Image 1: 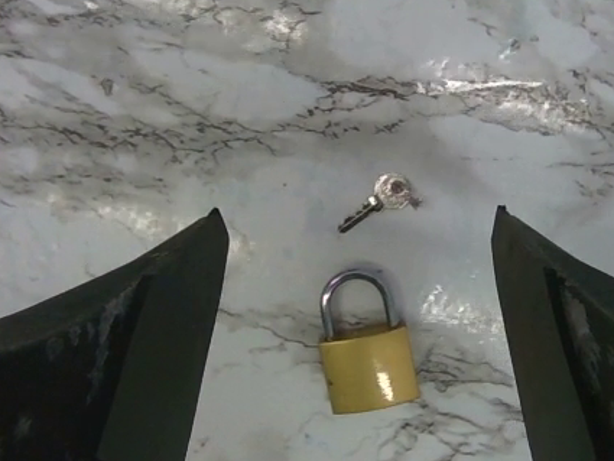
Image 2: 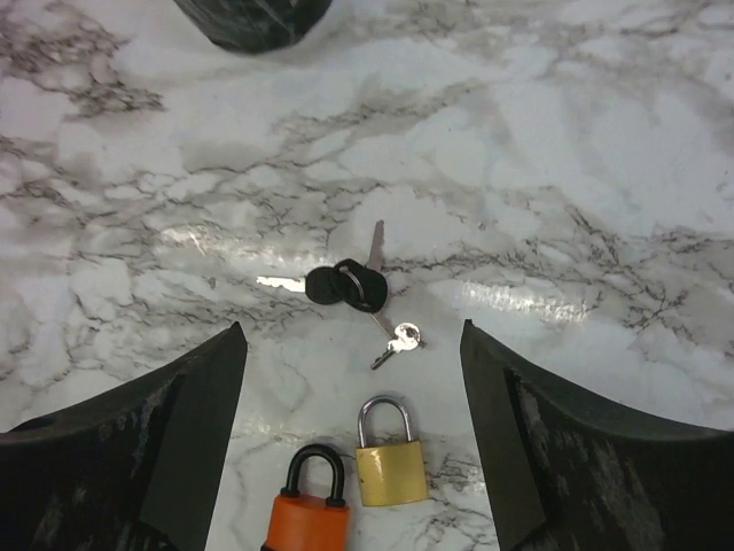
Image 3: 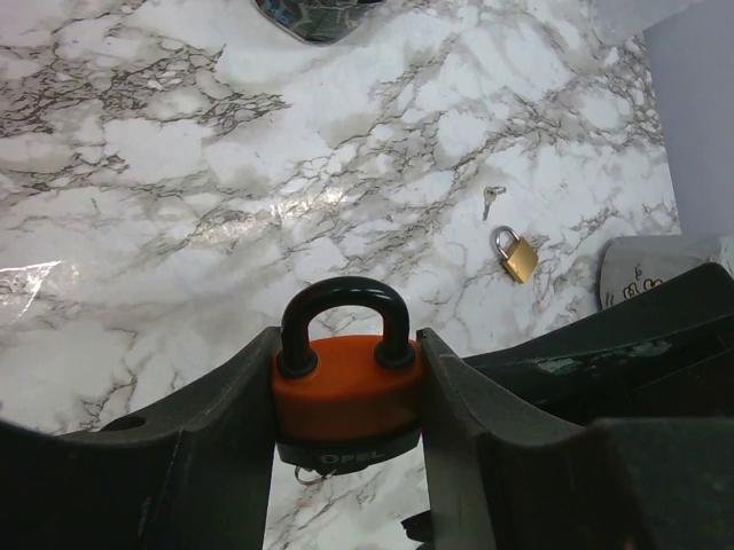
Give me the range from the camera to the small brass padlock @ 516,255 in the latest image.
That's 440 millimetres.
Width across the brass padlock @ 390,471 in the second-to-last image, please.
I'd say 36 millimetres.
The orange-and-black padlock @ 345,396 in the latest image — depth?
Around 113 millimetres.
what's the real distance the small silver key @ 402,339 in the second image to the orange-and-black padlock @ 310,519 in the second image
roughly 108 millimetres
